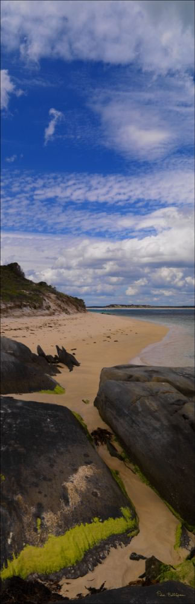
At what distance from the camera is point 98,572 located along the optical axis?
2773mm

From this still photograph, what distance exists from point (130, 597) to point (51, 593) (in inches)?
28.5

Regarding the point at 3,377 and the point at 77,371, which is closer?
the point at 3,377

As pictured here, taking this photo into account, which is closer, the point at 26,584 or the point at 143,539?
the point at 26,584

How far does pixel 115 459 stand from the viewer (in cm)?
434

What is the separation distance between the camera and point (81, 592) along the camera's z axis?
253 cm

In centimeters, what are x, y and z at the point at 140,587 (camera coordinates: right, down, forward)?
(34, 223, 235)

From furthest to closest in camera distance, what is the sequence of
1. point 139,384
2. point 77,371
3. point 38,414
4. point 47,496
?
point 77,371
point 139,384
point 38,414
point 47,496

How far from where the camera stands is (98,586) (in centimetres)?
262

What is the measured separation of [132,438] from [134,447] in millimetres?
115

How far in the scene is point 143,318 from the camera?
60.2 m

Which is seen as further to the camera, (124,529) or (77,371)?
(77,371)

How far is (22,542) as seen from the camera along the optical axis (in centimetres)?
280

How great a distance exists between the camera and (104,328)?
2836cm

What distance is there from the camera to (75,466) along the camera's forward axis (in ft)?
11.7

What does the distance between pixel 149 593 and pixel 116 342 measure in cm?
1642

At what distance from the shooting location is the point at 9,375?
611 cm

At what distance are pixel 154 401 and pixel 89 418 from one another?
122 cm

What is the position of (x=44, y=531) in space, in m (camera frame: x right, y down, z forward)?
(-0.52, 2.24, 2.93)

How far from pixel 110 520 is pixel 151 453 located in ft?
3.37

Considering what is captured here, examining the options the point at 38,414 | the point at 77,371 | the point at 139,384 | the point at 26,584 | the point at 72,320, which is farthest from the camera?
the point at 72,320

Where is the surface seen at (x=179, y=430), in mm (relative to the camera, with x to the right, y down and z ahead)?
(1160, 1820, 4246)

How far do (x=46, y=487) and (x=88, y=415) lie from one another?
6.94 ft
